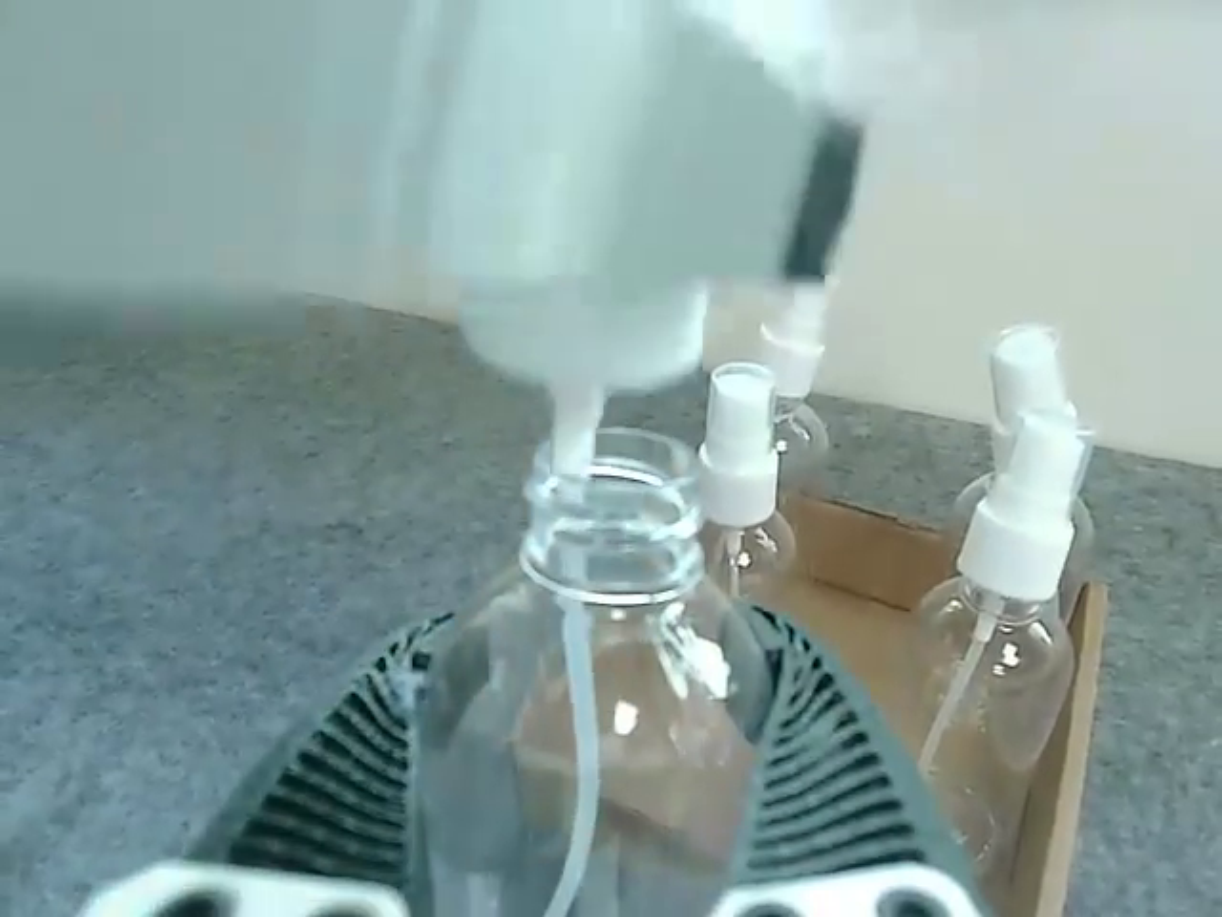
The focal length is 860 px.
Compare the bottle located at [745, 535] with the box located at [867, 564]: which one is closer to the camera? That would be the bottle.
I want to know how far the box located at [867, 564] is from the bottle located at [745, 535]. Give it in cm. approx 12 centimetres
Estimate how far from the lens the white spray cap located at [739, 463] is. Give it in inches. Estimated at 9 inches.
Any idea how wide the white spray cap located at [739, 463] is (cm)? I'd estimate 2 centimetres.
